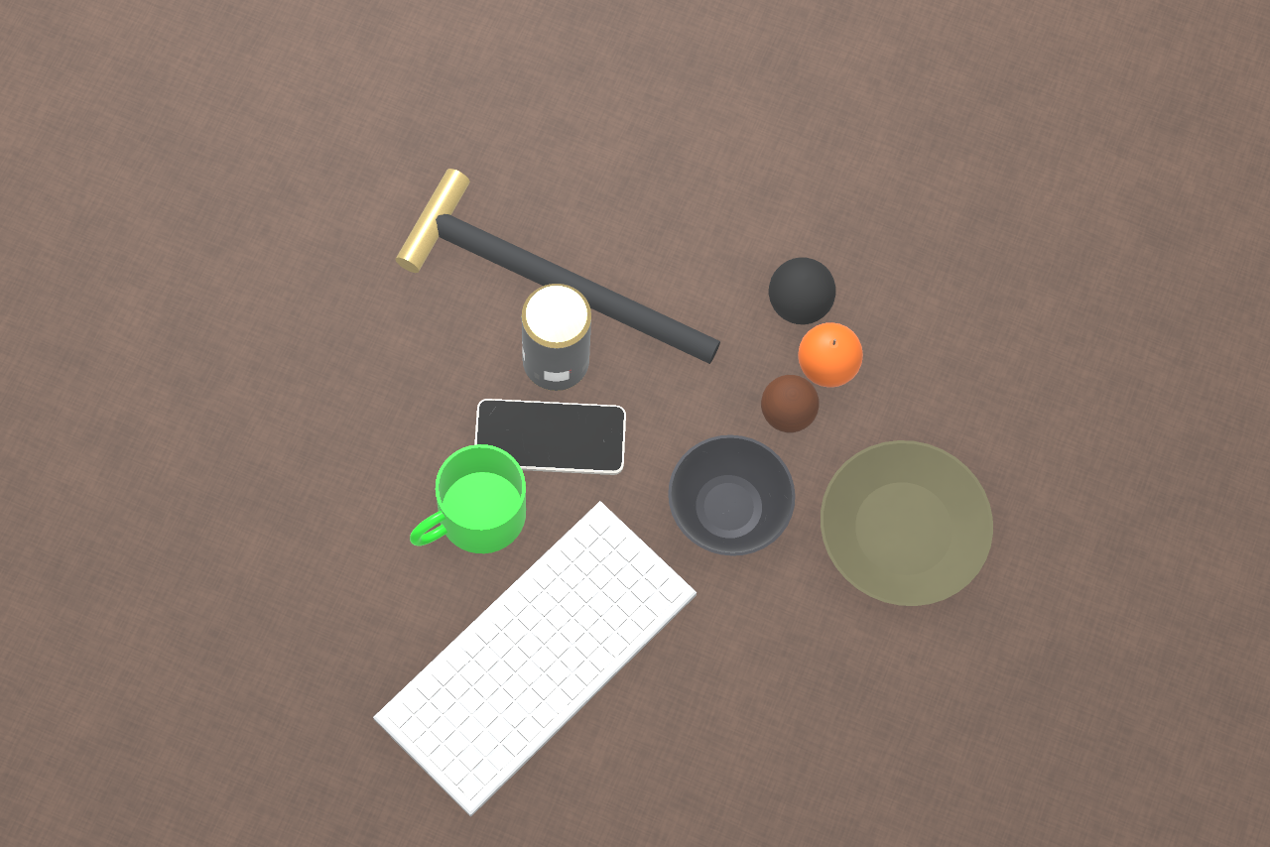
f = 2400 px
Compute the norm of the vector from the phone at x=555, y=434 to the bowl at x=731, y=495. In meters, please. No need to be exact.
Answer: 0.2
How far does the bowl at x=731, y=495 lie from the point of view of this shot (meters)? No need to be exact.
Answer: 2.3
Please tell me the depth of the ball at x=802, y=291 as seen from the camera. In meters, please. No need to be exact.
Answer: 2.3
